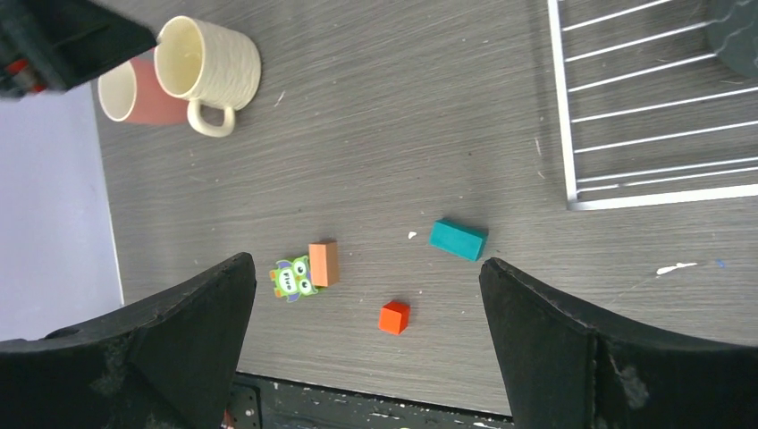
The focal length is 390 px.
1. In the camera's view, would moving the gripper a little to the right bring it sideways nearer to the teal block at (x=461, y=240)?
Yes.
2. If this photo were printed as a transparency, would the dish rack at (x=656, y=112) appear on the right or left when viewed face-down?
Left.
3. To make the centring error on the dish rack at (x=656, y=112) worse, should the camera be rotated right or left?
Left.
